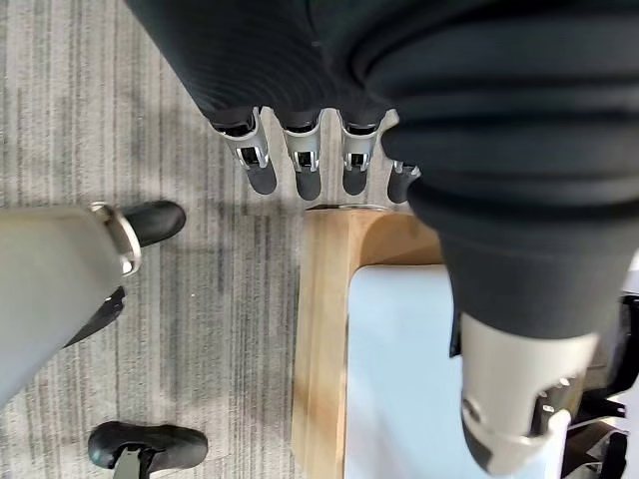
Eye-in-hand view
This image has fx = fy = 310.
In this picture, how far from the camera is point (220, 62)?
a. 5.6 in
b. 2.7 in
b

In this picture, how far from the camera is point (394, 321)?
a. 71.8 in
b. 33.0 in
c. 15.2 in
c

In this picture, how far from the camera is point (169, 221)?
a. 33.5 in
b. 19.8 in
b

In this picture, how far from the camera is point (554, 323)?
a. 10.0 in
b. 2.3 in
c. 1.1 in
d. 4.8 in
b

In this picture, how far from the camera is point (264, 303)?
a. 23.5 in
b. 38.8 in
a

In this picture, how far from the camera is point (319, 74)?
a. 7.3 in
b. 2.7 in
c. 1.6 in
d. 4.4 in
b

